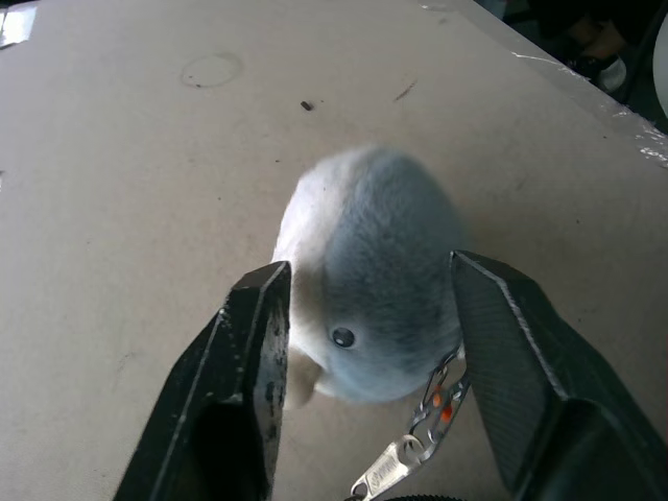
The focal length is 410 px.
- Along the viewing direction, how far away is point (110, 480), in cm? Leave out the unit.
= 12.5
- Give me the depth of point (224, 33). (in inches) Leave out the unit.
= 12.2
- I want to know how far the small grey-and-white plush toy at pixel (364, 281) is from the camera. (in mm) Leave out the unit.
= 100
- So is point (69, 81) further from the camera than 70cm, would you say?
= no
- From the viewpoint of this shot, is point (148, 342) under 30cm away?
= yes
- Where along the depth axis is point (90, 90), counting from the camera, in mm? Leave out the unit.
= 279
